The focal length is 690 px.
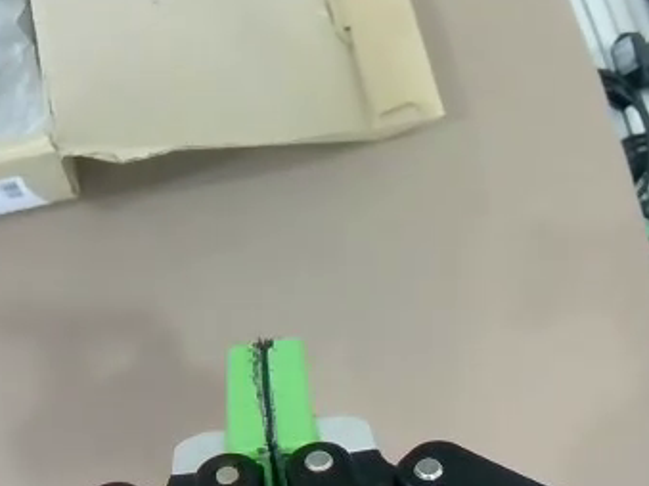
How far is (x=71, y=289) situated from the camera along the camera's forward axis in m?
0.351

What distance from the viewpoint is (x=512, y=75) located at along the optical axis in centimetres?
43.8

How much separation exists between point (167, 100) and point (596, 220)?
11.83 inches

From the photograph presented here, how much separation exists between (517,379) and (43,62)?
1.075 ft

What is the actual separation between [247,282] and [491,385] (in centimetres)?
16.3

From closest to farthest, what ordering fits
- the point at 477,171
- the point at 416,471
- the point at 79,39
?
the point at 416,471
the point at 79,39
the point at 477,171

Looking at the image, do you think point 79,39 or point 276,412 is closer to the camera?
point 276,412

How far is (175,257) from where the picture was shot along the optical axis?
0.368m

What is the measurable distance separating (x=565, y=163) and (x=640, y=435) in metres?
0.196

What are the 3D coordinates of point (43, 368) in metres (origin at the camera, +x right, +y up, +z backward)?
(-0.148, -0.069, -0.343)

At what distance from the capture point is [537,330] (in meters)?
0.425

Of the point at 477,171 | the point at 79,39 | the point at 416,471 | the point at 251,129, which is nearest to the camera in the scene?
the point at 416,471

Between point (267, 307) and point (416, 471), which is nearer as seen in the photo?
point (416, 471)

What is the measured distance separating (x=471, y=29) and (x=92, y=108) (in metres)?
0.272

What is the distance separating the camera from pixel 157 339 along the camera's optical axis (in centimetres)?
36.2

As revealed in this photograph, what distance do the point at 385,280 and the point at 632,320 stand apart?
0.187 meters

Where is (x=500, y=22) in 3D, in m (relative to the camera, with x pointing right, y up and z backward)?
(0.121, 0.146, -0.440)

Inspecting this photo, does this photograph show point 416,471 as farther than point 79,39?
No

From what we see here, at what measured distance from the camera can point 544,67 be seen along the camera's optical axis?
445 mm

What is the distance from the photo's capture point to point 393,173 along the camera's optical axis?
1.339ft

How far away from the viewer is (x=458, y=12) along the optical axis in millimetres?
432

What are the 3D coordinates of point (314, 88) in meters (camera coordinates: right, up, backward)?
(-0.004, 0.084, -0.372)

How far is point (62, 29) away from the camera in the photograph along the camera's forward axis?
25.5 cm
